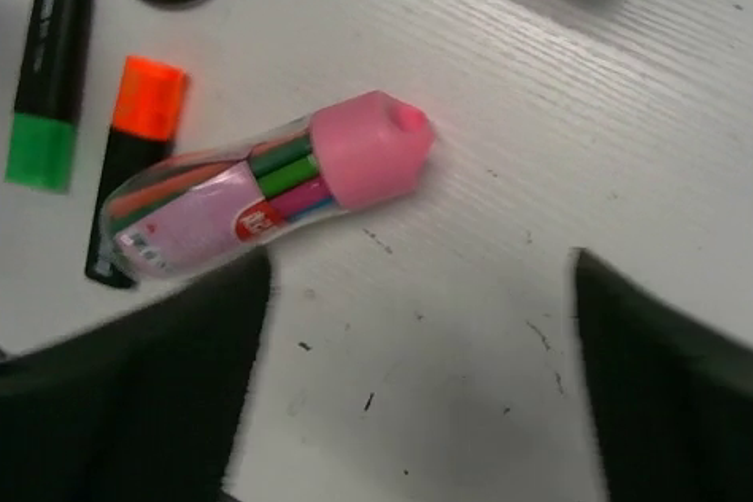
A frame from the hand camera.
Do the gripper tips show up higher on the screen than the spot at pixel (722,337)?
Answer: yes
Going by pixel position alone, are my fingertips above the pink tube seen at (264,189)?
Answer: no
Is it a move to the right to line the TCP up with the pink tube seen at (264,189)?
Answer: no
